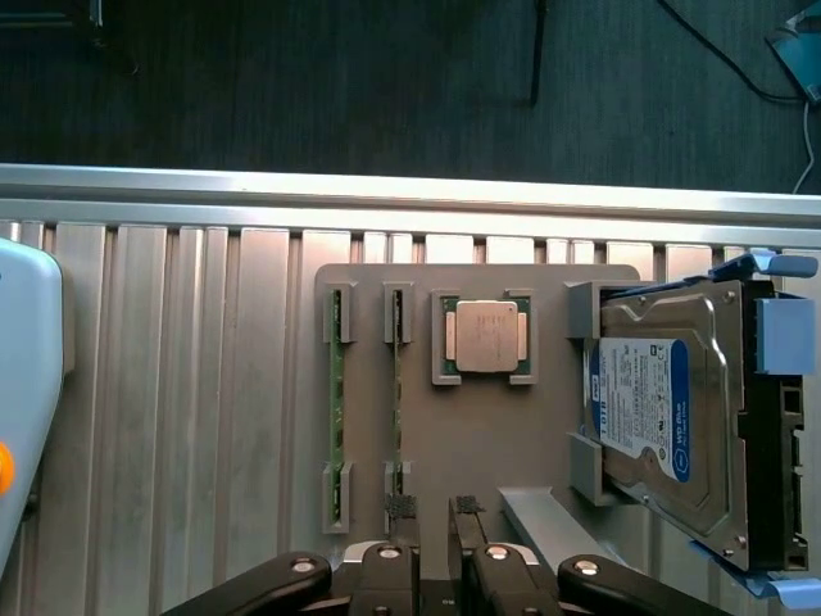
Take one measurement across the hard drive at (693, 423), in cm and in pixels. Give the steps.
Actual size ≈ 10.0 cm
Edge pixels: (690, 287), (697, 539)
Size in the image = √((697 − 690)² + (539 − 287)²) = 252 px
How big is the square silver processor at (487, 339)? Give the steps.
Actual size ≈ 4.3 cm
Edge pixels: (487, 300), (487, 372)
Size in the image = 372 − 300 = 72 px
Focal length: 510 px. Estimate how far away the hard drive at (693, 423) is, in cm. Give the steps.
Depth = focal length × actual size / size in the image = 510 × 10.0 / 252 = 20.2 cm
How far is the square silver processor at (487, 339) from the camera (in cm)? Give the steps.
Depth = focal length × actual size / size in the image = 510 × 4.3 / 72 = 30.5 cm
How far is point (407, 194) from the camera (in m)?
0.332
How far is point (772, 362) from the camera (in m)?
0.168
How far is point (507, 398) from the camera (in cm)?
31.9
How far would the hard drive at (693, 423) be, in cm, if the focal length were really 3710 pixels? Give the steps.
Depth = focal length × actual size / size in the image = 3710 × 10.0 / 252 = 147.2 cm
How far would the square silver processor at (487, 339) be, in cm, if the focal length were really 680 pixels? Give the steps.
Depth = focal length × actual size / size in the image = 680 × 4.3 / 72 = 40.6 cm
